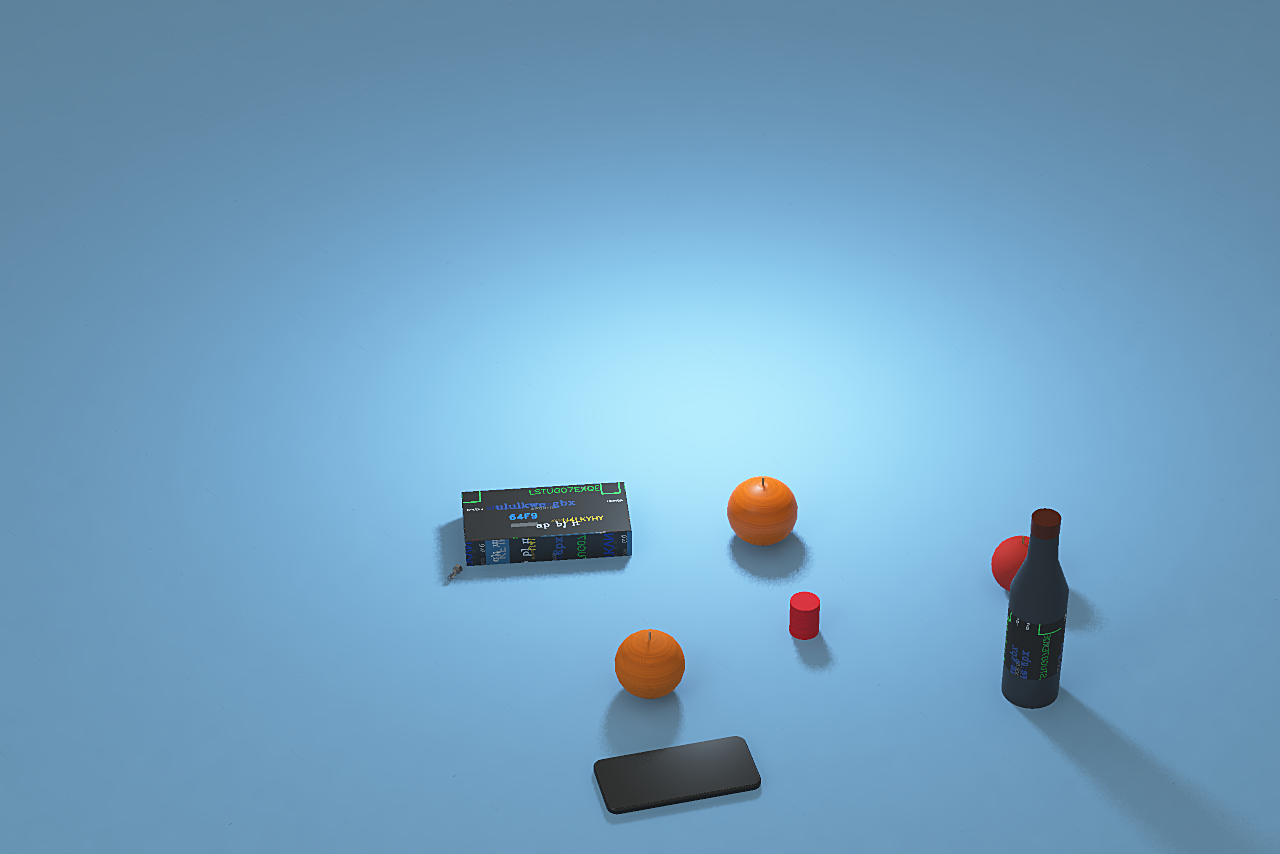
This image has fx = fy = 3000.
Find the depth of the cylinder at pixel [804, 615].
~3.21 meters
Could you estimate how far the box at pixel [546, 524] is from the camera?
~3.34 meters
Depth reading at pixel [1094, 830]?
~3.00 meters
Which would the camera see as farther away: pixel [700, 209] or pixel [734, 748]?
pixel [700, 209]
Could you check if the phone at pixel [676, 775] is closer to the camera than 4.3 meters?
yep
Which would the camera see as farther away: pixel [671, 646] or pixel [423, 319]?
pixel [423, 319]
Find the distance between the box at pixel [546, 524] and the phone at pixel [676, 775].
~0.40 meters
